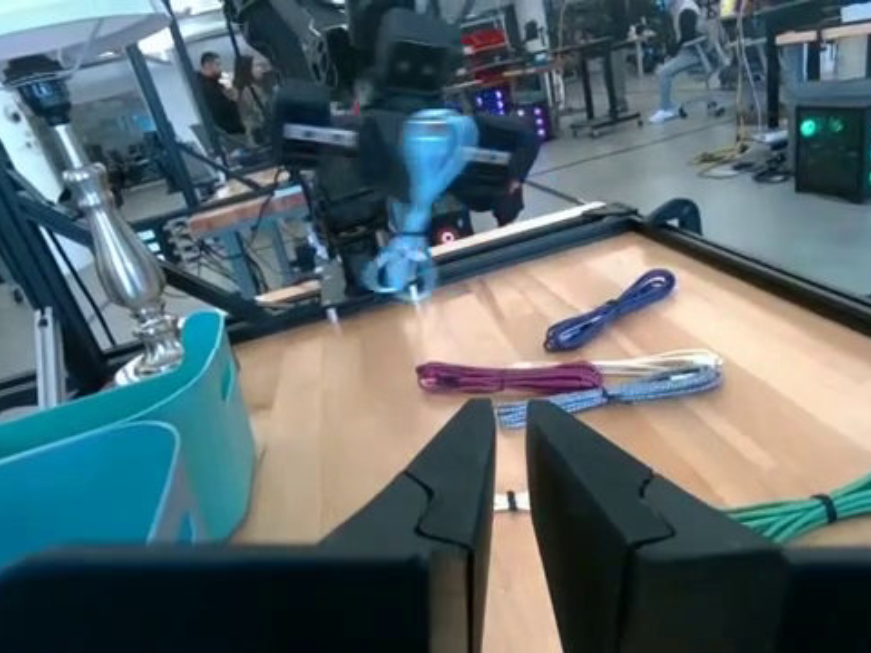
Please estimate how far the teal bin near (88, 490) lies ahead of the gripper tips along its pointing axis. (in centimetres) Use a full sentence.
Measured along the approach axis, the fingertips are short of the teal bin near (88, 490) by 16.9 centimetres.
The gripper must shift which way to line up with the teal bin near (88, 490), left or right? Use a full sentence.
Relative to my fingers, the teal bin near (88, 490) is on my left.
